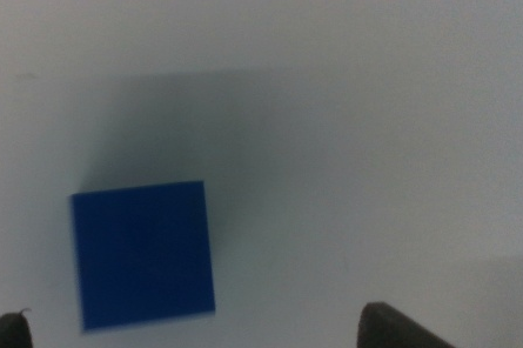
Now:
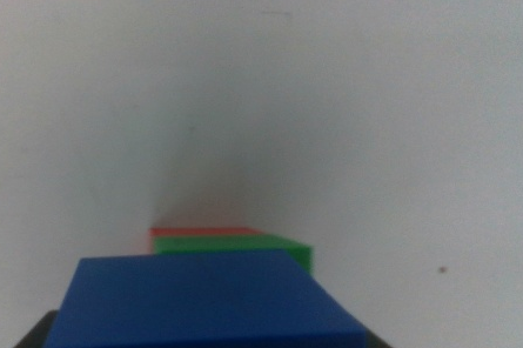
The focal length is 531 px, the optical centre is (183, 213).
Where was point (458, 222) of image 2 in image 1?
out of view
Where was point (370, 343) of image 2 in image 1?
on the gripper
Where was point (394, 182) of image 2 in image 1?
out of view
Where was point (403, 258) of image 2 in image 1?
out of view
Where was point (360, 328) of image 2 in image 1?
on the gripper
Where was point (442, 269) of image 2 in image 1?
out of view
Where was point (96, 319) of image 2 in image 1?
on the gripper
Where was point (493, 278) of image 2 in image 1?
out of view
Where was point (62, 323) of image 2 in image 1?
on the gripper
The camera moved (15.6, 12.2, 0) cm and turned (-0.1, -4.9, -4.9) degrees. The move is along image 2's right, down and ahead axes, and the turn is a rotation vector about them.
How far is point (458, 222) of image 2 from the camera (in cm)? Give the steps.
Same point in image 1: out of view, so can't triangulate
Depth by eye: about 27.3 cm
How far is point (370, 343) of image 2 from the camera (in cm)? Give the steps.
Same point in image 1: it moves with the camera, so can't triangulate
Depth by eye: about 9.6 cm
